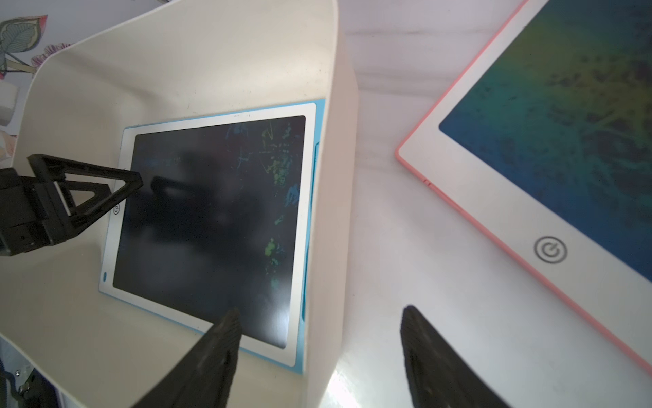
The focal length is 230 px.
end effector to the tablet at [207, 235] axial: 11 cm
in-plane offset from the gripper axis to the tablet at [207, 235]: left 10 cm, down 3 cm
